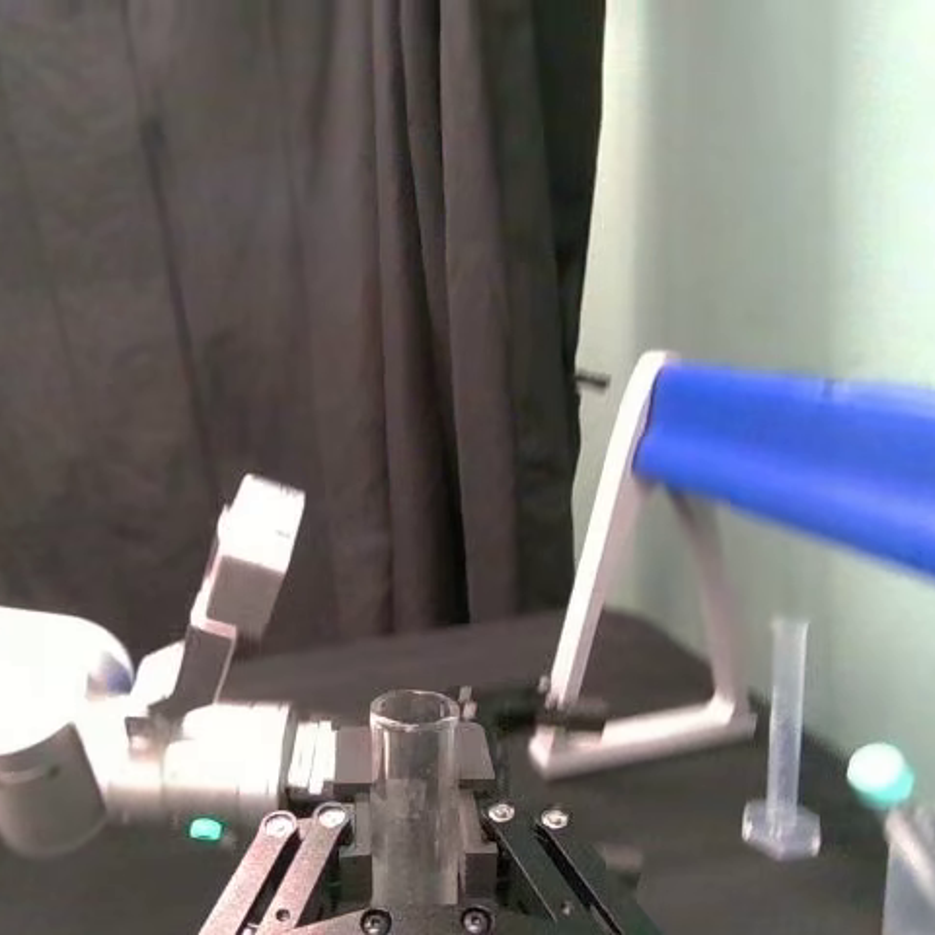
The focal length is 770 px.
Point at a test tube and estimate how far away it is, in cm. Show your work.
Position in the image: (415, 797)
Edge pixels: (371, 797), (456, 797)
Apparent span = 456 - 371 = 85 px
Real span ≈ 1.7 cm
Depth = focal length × real span / apparent span = 770 × 1.7 / 85 = 15.4 cm
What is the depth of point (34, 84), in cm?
104.3
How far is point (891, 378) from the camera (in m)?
0.75
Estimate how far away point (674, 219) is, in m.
1.05
